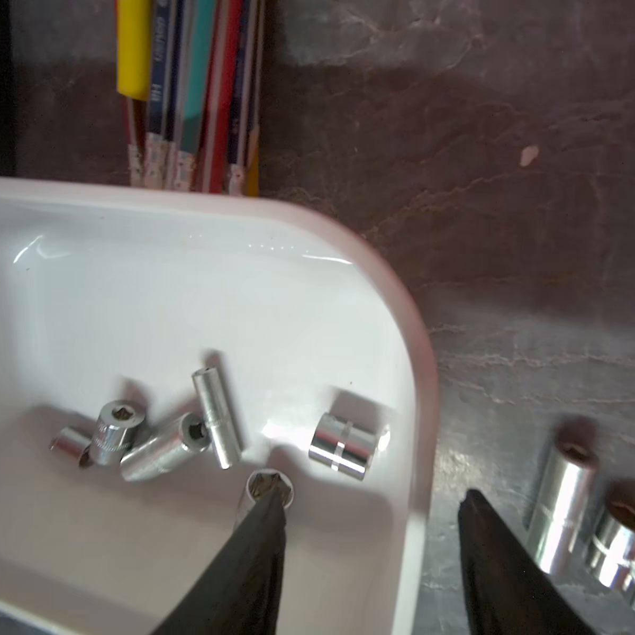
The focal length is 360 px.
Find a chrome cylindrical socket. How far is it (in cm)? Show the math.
Location: (180, 440)
Endpoints: (153, 433), (174, 468)
Size in the image = sqrt((174 - 153)^2 + (468 - 433)^2) = 41 px
True size: about 2.0 cm
Distance = focal length * true size / size in the image = 360 * 2.0 / 41 = 17.6 cm
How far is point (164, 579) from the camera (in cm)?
17.2
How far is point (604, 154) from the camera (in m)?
0.13
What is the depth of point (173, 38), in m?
0.12
